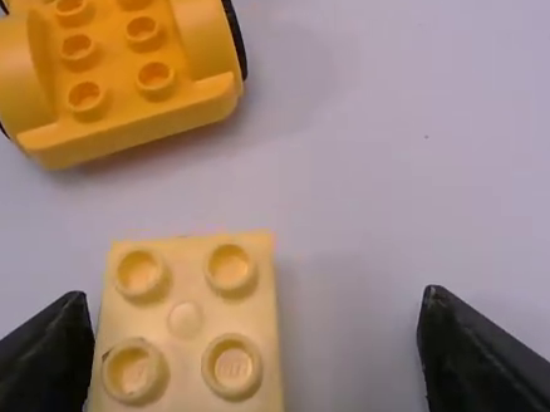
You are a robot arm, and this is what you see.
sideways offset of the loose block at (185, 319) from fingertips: left 12 millimeters
